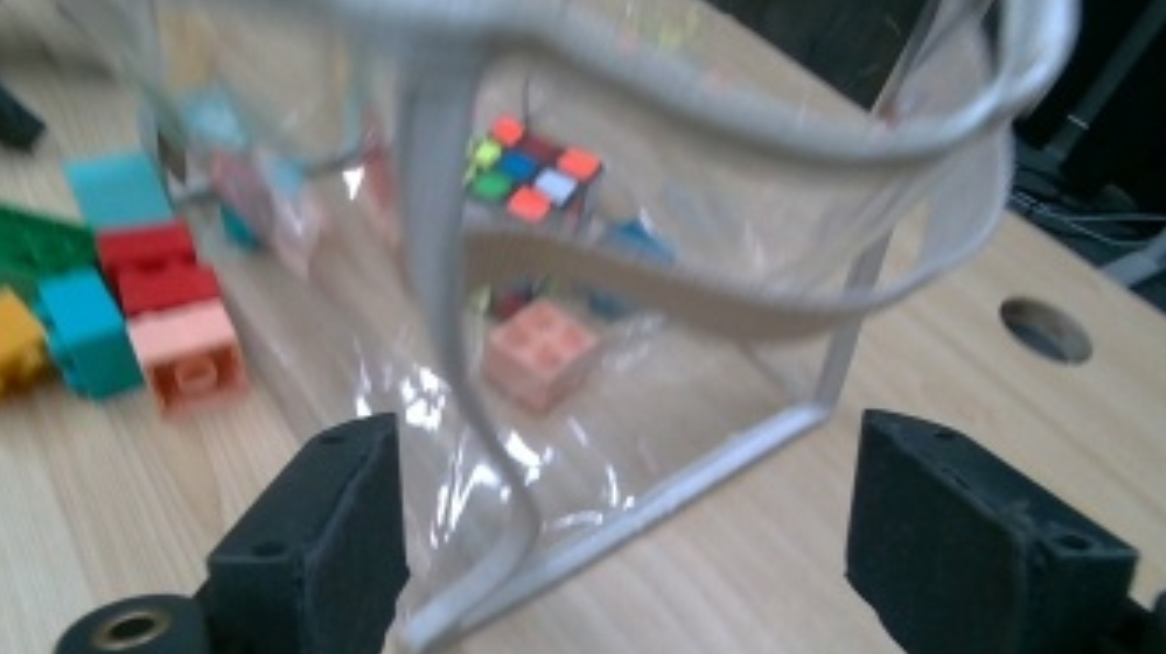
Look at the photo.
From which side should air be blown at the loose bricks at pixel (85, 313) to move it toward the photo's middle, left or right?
left
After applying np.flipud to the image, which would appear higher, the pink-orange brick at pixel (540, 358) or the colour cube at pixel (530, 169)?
the pink-orange brick
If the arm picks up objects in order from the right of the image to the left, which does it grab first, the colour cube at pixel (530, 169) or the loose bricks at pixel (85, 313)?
the colour cube
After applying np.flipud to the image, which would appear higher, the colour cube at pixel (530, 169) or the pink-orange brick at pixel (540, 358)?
the pink-orange brick
